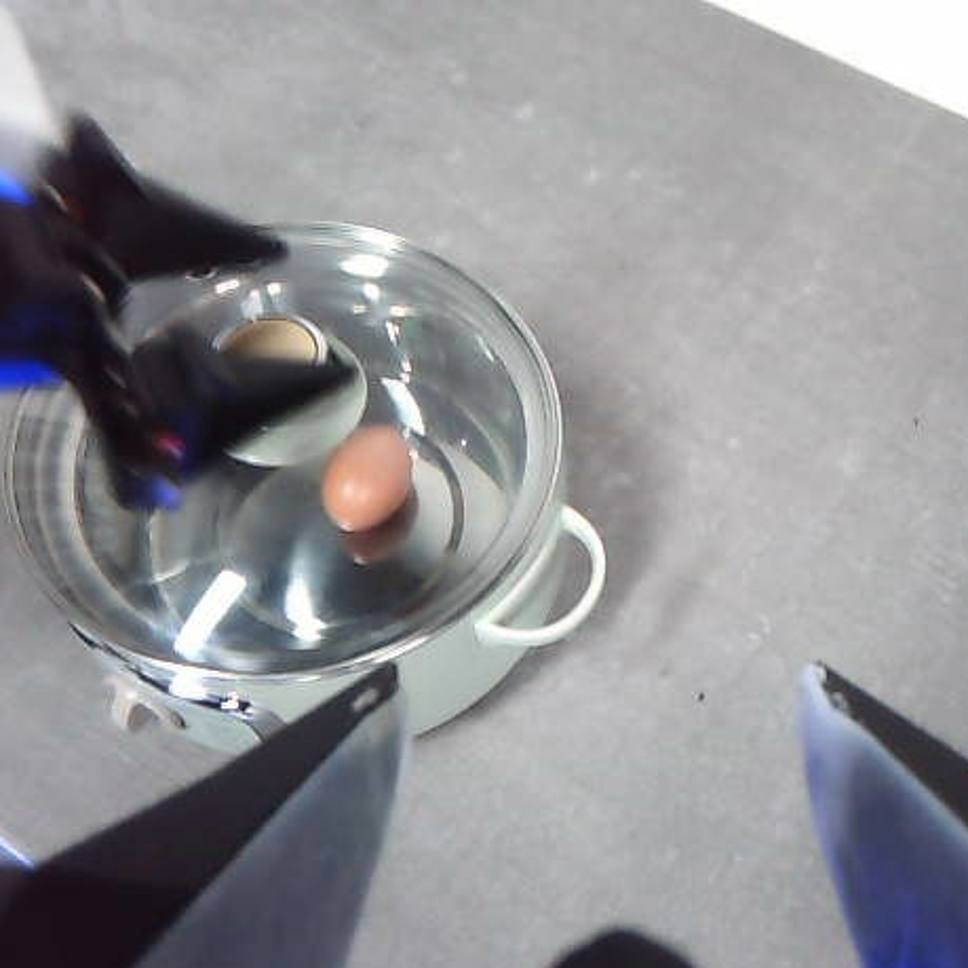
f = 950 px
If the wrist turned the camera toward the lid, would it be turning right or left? Left
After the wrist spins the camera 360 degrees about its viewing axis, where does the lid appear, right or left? Left
